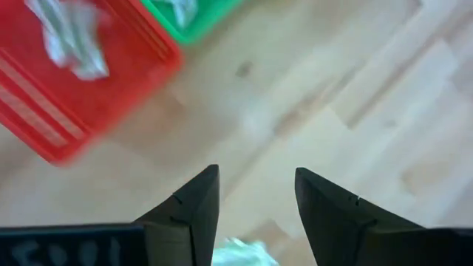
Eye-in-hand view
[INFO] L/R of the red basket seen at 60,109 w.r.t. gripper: Left.
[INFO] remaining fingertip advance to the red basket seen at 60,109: 92 mm.
